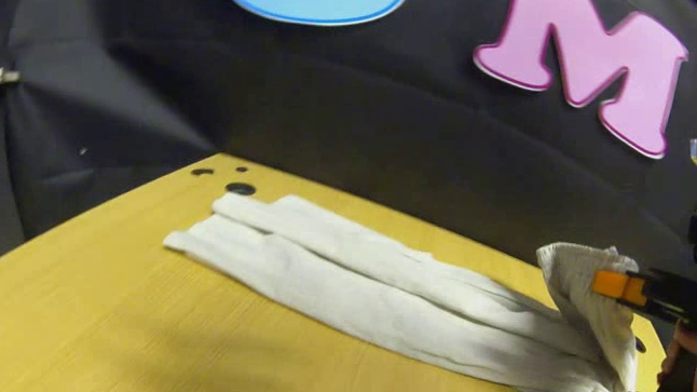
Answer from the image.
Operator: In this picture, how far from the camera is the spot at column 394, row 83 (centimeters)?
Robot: Maybe 51.7 cm.
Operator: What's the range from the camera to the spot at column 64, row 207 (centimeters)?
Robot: Looks like 58.0 cm.
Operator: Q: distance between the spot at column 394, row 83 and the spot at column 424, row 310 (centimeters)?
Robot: Roughly 37.5 cm.
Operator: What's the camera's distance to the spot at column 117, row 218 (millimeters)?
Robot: The spot at column 117, row 218 sits about 407 mm away.
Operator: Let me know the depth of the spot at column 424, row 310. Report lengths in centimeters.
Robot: 38.2 cm or so.
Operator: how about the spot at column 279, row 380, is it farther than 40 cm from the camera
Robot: No
